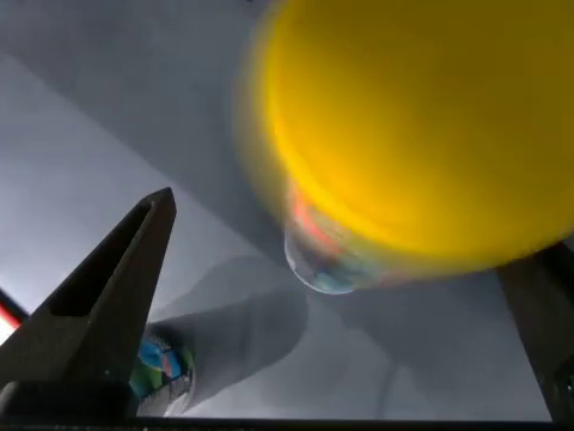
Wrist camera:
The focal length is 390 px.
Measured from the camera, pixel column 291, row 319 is 256 mm away.
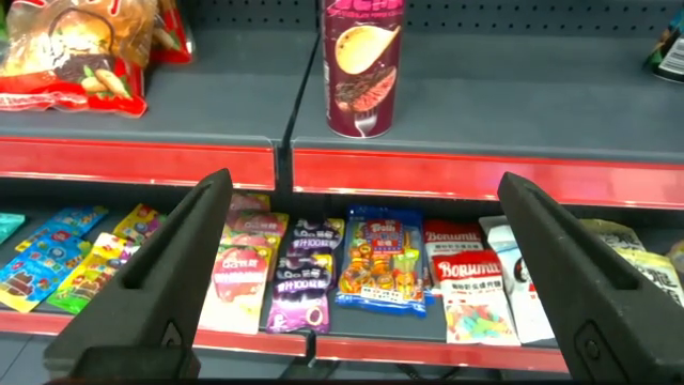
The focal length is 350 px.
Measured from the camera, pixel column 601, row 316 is 81 mm away.
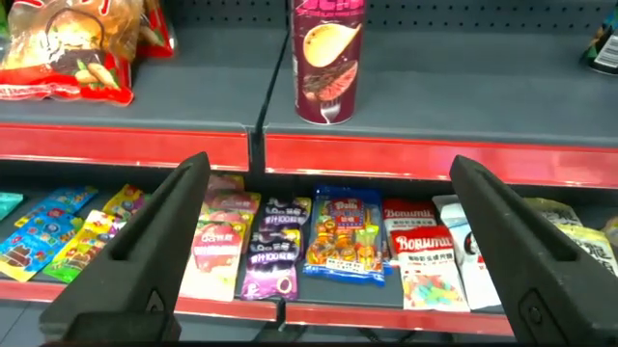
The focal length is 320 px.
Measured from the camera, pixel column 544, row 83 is 394 mm away.
